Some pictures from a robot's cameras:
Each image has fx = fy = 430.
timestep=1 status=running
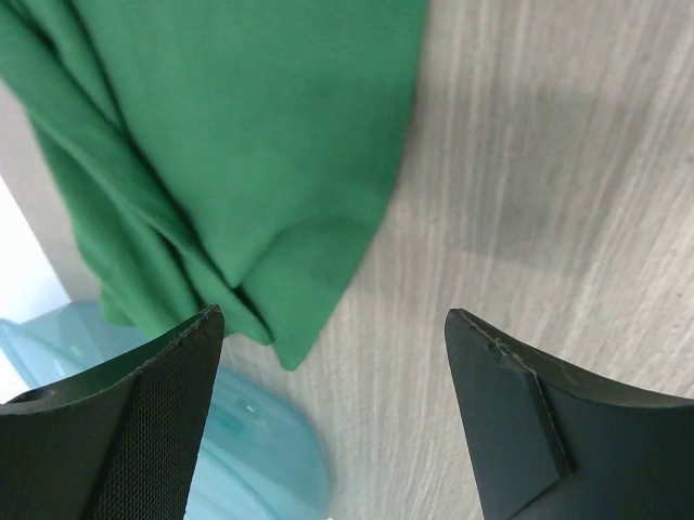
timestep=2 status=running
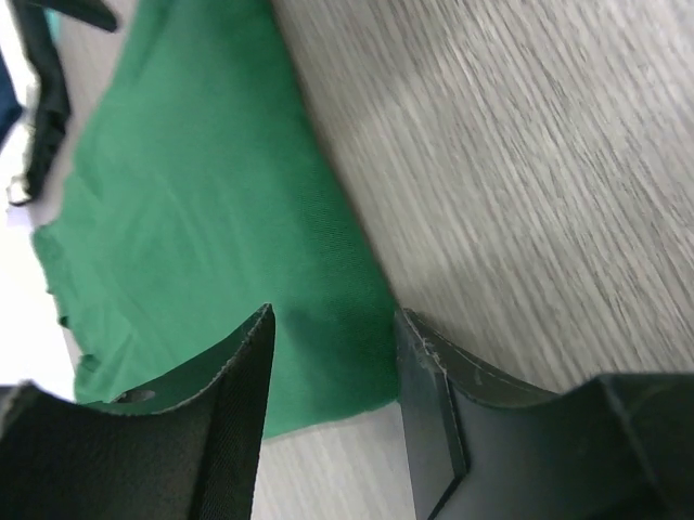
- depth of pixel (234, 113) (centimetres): 18.5
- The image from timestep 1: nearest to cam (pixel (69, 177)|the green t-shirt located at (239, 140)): green t-shirt located at (239, 140)
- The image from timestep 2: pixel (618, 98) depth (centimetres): 10.1
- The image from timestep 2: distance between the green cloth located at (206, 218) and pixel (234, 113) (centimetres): 5.6
